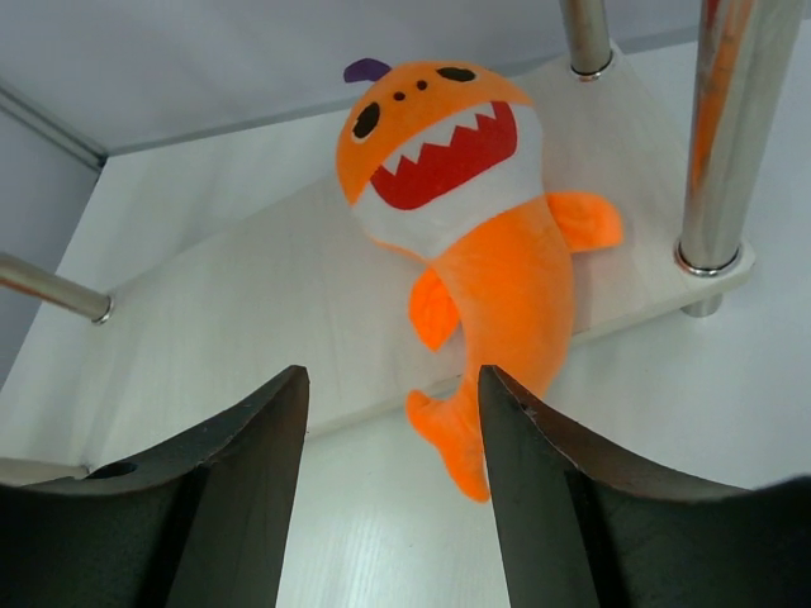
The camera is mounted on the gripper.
depth check: moving the toy at pixel x=437, y=158 to the shelf leg at pixel x=748, y=37, does it go closer to the camera or farther from it?

Closer

In the picture, would the shelf leg at pixel x=748, y=37 be moved right or left to get to the toy at pixel x=437, y=158?

Left

